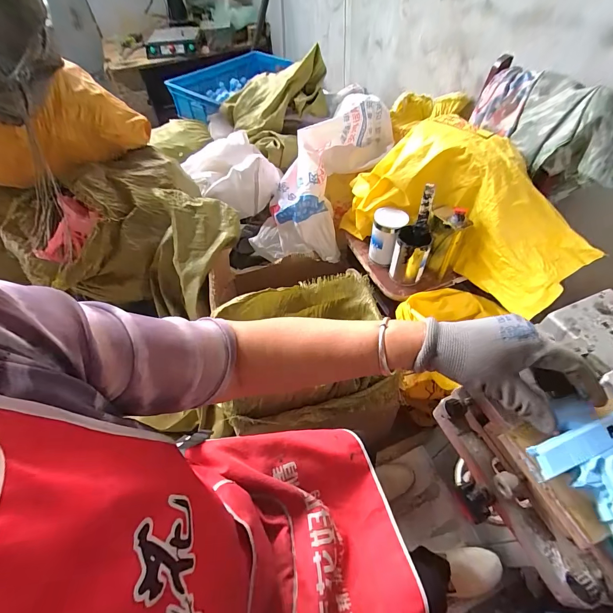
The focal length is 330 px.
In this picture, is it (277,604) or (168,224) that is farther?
(168,224)

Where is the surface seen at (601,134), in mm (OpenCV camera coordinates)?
(648, -377, 720)

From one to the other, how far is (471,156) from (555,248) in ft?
1.01

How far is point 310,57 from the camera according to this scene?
4.618 feet

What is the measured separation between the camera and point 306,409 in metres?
0.76

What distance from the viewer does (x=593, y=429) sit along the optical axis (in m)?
0.27

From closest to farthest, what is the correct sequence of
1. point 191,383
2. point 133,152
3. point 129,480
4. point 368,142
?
point 129,480
point 191,383
point 133,152
point 368,142

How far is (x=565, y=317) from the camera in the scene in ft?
1.53

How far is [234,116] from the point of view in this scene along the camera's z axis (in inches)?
63.32

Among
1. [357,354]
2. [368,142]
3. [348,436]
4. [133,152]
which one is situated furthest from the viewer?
[368,142]

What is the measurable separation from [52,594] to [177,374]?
0.490 ft

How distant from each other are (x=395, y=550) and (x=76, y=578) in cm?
50.0

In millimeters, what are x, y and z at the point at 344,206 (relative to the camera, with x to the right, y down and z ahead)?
(164, -432, 1419)

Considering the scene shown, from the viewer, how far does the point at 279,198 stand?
126.9 centimetres

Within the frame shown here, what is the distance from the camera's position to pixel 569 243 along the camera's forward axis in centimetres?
80.3

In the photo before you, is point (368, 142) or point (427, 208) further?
point (368, 142)

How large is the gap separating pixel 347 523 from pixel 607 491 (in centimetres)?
41.1

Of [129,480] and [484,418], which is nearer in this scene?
[129,480]

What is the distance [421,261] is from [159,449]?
0.85 metres

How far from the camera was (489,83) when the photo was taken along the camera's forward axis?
0.94 meters

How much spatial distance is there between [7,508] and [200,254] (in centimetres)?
83.6

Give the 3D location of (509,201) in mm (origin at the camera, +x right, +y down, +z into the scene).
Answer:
(497, -258, 802)

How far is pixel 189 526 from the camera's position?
0.832 ft
